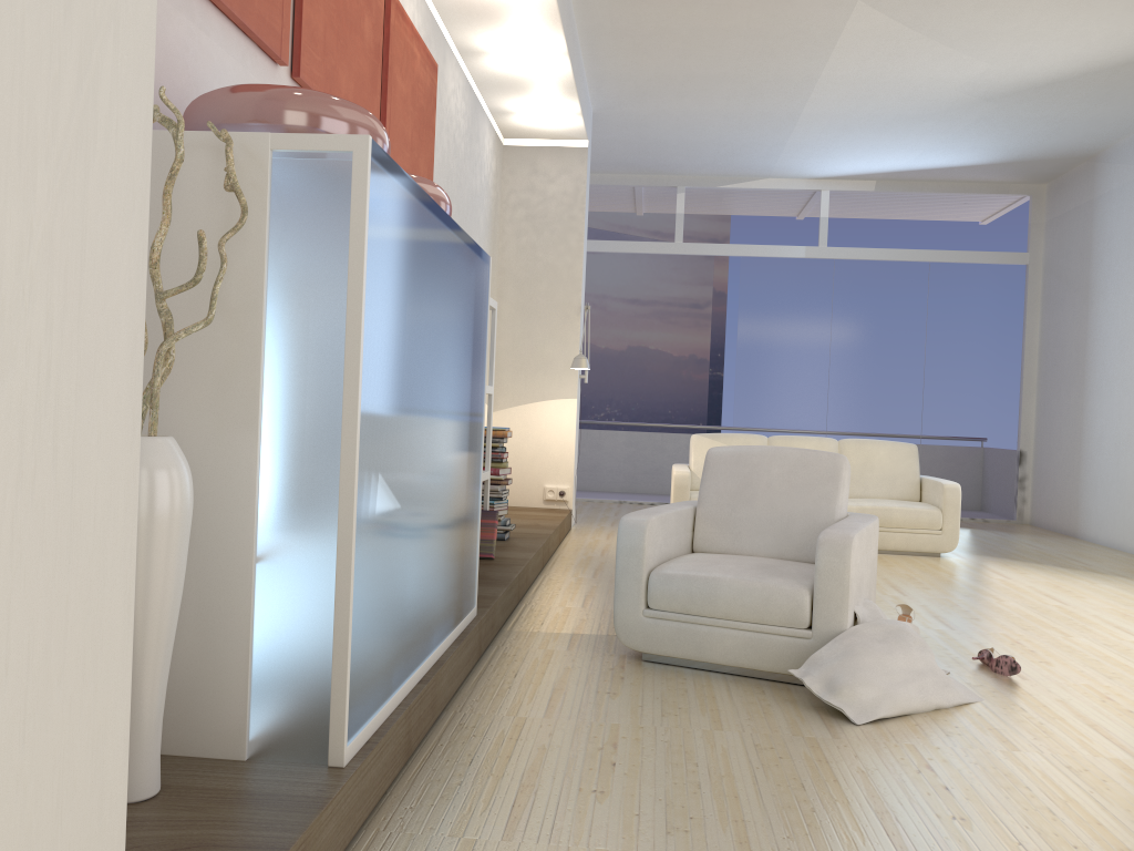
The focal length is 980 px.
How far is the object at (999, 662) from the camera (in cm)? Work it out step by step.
Opposite edges: (977, 654), (1020, 671)
Real size ~ 18.8 cm
Size in pixels = sqrt((1020 - 977)**2 + (671 - 654)**2) = 46 px
Depth = focal length * real size / size in pixels = 980 * 18.8 / 46 = 400.5 cm
